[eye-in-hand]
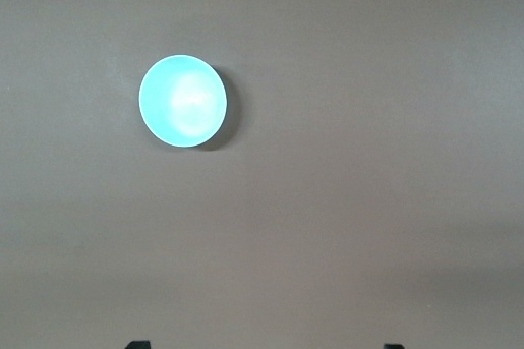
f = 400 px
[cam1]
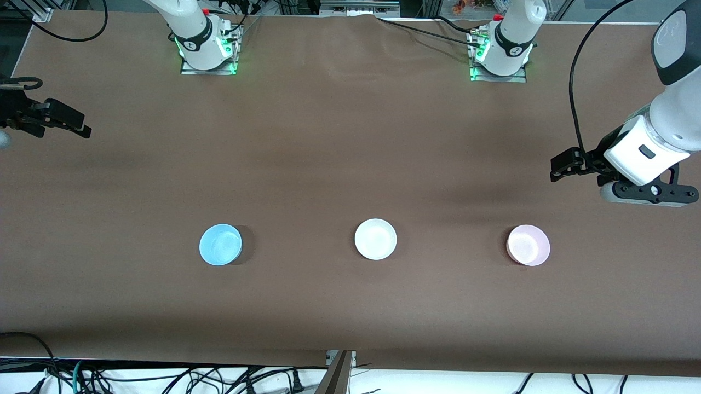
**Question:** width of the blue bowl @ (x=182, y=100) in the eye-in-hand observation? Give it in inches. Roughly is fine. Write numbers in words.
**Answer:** Five inches.

